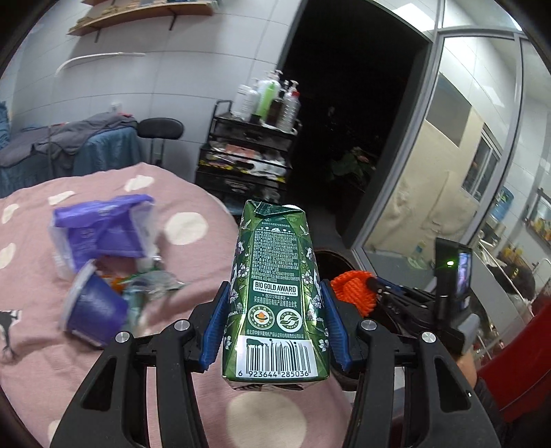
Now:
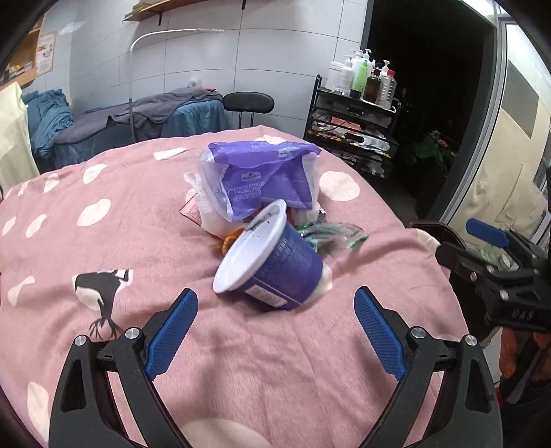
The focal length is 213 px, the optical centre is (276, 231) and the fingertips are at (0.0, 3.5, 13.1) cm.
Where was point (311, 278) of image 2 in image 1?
[112, 327]
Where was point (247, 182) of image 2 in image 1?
[85, 238]
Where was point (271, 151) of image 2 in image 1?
[95, 212]
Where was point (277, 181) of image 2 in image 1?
[113, 234]
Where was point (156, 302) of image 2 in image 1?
[30, 337]
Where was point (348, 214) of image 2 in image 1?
[184, 259]
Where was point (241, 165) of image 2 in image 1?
[76, 226]
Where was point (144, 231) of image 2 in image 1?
[30, 278]
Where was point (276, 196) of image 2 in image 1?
[112, 248]
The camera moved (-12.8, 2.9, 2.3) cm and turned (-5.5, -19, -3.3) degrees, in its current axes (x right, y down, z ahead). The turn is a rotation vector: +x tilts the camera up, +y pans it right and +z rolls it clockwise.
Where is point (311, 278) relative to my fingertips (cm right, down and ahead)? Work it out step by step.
In image 1: (112, 327)
Lens distortion: too large to triangulate
Depth by eye ≈ 16.1 cm
Right of the camera = (x - centre x) * depth / focal length = (311 - 276) * 16.1 / 213 = 2.6 cm
Down from the camera = (y - centre y) * depth / focal length = (278 - 231) * 16.1 / 213 = 3.6 cm
Offset = (right, down, depth) - fingertips = (2.6, 3.6, 16.1) - (0.0, 3.5, 13.1) = (2.6, 0.1, 3.0) cm
Between the fingers? no
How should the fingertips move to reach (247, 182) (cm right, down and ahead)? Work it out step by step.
In image 1: (85, 238)
Lens distortion: too large to triangulate
Depth by eye ≈ 21.5 cm
Right of the camera ≈ -3.0 cm
Down from the camera ≈ -5.1 cm
Offset = (right, down, depth) - fingertips = (-3.0, -5.1, 21.5) - (0.0, 3.5, 13.1) = (-3.0, -8.6, 8.4) cm
Between the fingers? no
